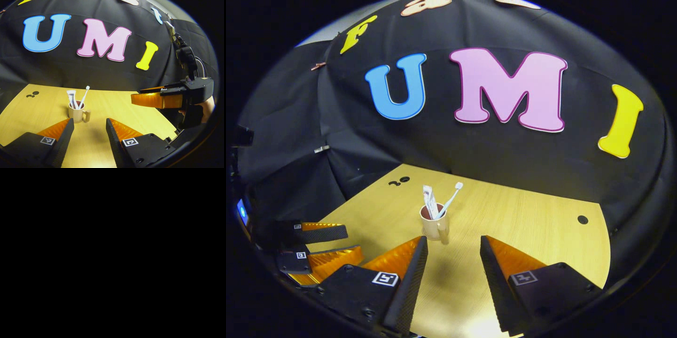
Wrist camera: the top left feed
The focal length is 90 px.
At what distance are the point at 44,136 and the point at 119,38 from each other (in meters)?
0.666

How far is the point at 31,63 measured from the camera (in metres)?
0.384

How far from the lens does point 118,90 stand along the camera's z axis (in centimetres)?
82.7

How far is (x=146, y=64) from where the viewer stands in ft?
2.458

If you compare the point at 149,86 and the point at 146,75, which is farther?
the point at 149,86

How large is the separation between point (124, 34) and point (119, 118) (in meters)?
0.658

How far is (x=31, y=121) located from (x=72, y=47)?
1.827 feet

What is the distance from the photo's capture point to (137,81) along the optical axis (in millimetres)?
837

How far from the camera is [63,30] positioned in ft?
1.201

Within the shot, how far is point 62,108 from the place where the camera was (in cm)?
42.8

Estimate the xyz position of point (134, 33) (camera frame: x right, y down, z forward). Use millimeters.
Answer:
(207, -442, 549)

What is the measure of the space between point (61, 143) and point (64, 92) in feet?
2.021

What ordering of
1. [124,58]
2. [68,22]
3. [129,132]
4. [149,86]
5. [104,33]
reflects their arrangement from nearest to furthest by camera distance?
[129,132] → [68,22] → [104,33] → [124,58] → [149,86]

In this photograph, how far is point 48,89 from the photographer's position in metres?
0.544

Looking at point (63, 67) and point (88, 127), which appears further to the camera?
point (63, 67)

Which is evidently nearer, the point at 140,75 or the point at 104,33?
the point at 104,33

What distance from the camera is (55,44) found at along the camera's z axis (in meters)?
0.390

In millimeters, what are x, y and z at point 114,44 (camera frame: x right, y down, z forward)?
(33, -316, 554)

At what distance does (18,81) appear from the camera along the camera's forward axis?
37.3 cm

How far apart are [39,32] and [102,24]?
1.407 ft

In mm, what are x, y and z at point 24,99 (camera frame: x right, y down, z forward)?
(-560, 129, 323)

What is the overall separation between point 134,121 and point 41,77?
772 mm

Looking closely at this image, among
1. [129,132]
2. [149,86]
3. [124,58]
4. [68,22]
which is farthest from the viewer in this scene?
[149,86]
